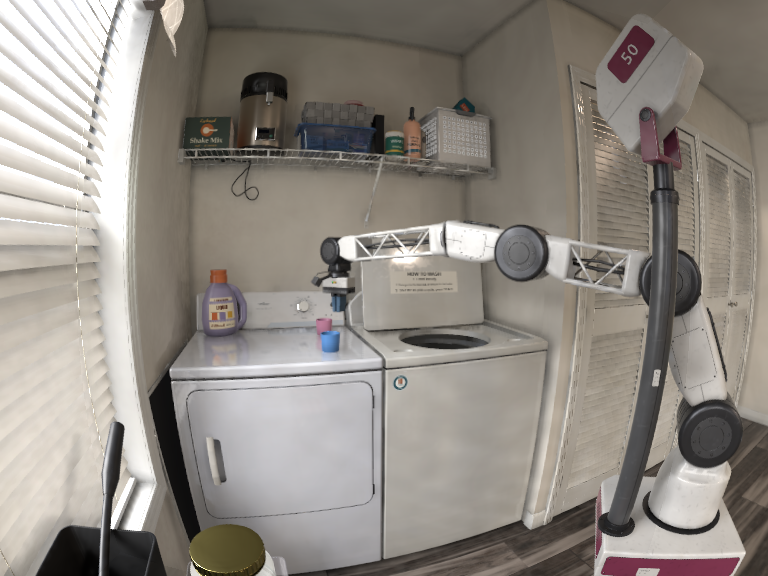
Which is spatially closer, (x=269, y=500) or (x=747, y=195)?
(x=269, y=500)

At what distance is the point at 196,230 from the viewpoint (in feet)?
5.592

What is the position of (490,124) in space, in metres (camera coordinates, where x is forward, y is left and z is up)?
(1.835, -0.546, 0.839)

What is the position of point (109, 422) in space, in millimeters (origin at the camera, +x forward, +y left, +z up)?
(783, 699, -343)

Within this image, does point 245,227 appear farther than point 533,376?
Yes

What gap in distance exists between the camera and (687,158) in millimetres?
1688

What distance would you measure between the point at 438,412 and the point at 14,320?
50.18 inches

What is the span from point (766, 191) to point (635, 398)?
88.52 inches

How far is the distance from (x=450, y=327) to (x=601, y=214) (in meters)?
0.874

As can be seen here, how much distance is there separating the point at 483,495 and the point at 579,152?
4.833 feet

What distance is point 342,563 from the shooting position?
1287mm

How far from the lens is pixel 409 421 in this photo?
51.76 inches

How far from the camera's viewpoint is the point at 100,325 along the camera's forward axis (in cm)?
77.4

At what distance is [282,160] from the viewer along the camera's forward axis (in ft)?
5.907

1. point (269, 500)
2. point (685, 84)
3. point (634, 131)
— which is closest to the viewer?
point (685, 84)

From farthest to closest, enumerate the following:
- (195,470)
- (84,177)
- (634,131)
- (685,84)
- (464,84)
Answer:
1. (464,84)
2. (195,470)
3. (84,177)
4. (634,131)
5. (685,84)

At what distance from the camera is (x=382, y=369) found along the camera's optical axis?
129.7 centimetres

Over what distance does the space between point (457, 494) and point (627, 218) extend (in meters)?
1.424

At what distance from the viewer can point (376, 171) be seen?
1.953m

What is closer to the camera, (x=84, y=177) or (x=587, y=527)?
(x=84, y=177)

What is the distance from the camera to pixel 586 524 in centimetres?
147.3

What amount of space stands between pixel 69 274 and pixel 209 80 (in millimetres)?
1446

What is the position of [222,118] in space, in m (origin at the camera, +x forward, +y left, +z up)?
(1.427, 0.672, 0.706)
